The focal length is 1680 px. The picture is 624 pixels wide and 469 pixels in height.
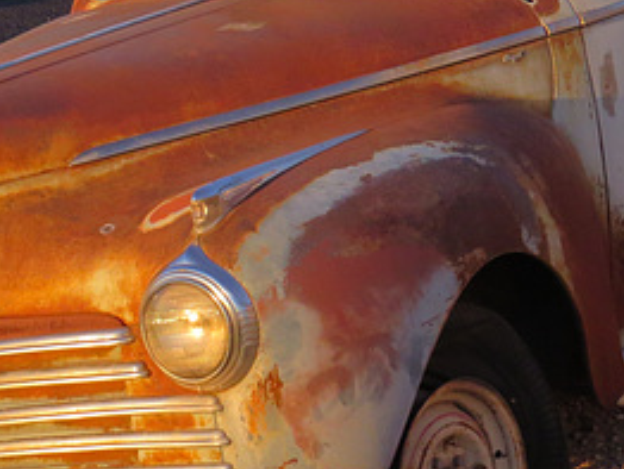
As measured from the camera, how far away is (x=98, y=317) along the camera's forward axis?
3.25 meters

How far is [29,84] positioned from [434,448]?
1.19 m

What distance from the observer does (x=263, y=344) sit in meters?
3.09

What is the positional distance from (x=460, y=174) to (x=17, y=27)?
31.6 feet

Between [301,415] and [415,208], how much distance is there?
51 cm

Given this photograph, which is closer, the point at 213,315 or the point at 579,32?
the point at 213,315

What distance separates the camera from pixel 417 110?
3763 mm

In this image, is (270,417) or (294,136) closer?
(270,417)

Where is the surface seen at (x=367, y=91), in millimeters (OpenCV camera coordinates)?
(127, -325, 3802)

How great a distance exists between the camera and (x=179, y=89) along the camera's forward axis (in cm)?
365

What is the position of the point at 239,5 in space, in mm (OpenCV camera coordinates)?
(-186, -587, 4280)

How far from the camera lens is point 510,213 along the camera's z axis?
355 centimetres

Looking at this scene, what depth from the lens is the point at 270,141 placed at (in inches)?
143

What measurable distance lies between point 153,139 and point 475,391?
858 mm

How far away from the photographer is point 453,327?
3457 mm

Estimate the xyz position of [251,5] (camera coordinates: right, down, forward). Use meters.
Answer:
(-0.15, -0.58, 4.25)

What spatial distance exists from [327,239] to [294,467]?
44cm

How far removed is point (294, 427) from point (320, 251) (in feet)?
1.11

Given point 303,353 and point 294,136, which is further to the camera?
point 294,136

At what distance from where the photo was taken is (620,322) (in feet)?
13.8

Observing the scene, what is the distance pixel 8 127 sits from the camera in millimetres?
3488
